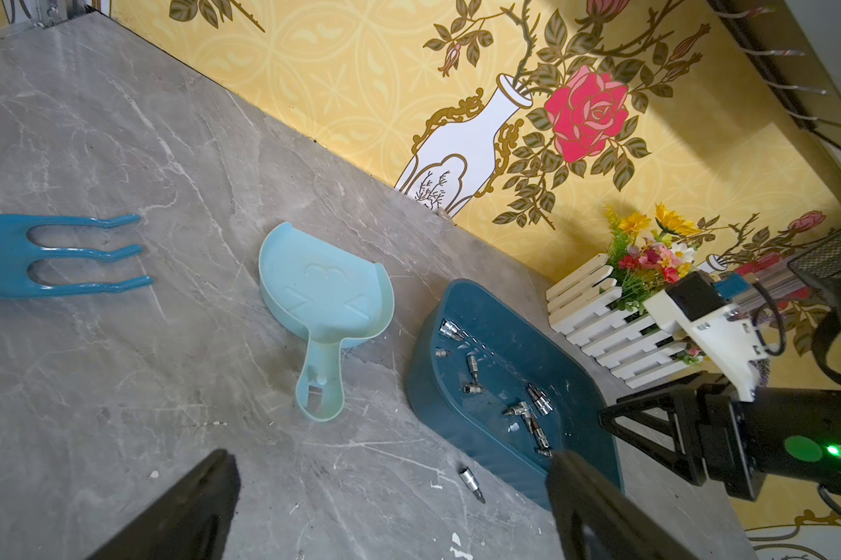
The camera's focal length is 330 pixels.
wrist image vertical delta from the tool axis to the blue hand rake at (31, 255) = up 0.002 m
the light blue dustpan at (321, 298) lateral position vs fingertips = left 0.069 m
the dark teal storage box at (444, 404) ahead of fingertips along the gripper's axis = 0.146 m
the dark teal storage box at (444, 404) side-to-side offset from the fingertips = right 0.049 m
sideways alignment to the blue hand rake at (31, 255) = left 0.244 m
